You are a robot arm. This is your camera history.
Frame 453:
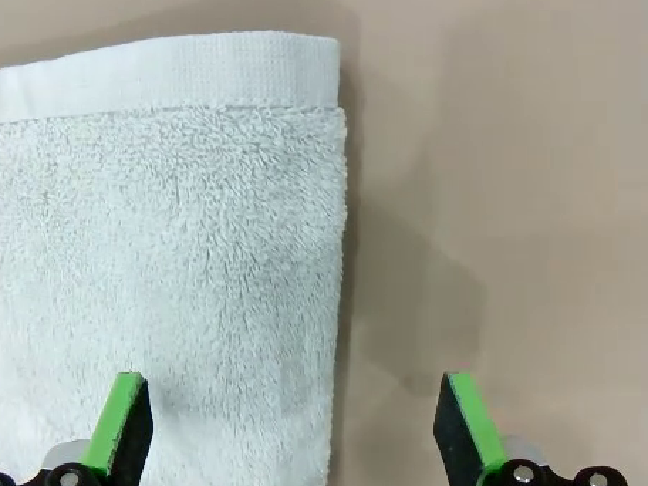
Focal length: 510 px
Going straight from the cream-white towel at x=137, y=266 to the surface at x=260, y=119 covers 0.057 meters.
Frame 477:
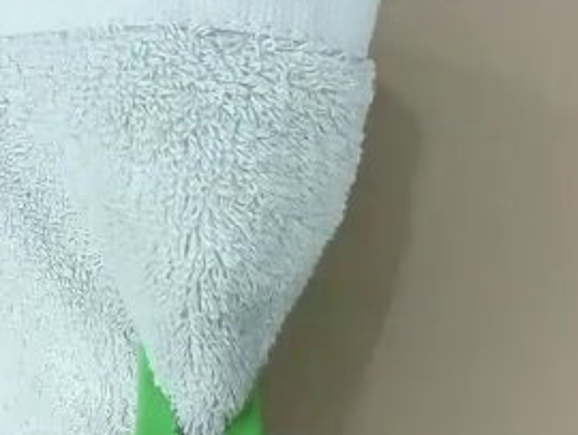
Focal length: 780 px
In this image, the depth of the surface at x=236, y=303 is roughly 0.130 meters.
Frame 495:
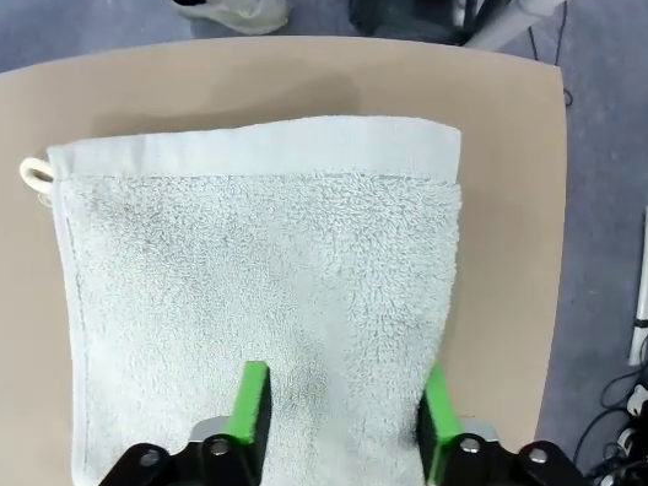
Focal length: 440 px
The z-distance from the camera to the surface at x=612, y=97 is 1.070 meters.
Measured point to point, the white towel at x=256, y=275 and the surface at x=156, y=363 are 0.060 meters apart.
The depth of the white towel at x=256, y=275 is 0.174 meters.
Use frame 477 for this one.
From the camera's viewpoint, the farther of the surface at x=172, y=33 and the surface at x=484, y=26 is the surface at x=484, y=26.
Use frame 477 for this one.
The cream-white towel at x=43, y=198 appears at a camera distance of 0.146 meters.
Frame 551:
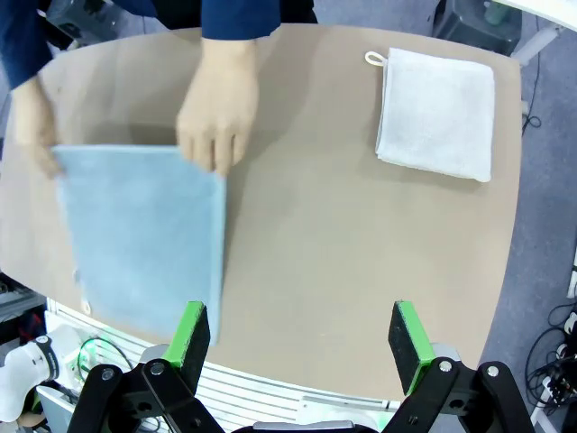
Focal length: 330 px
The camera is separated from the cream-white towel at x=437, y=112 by 0.418 meters.
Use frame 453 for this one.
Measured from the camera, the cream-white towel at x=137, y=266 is 0.145 meters away.
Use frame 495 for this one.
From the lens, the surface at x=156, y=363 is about 0.179 meters away.
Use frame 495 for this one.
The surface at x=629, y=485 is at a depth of 1.147 meters.
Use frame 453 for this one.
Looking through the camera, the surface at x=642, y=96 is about 0.123 meters away.
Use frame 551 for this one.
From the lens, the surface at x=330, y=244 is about 0.484 meters away.
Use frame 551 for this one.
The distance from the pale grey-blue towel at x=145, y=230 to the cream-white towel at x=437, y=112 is 0.477 meters.
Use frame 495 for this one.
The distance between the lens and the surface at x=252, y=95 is 0.190 meters.
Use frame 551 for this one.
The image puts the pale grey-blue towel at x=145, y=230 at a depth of 0.484 meters.
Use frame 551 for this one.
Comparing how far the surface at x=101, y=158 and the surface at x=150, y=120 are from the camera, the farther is the surface at x=150, y=120.
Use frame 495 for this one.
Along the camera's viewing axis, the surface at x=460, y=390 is 0.209 meters out.
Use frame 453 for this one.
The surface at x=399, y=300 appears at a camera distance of 0.152 meters.
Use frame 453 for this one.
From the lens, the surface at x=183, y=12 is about 0.144 meters away.
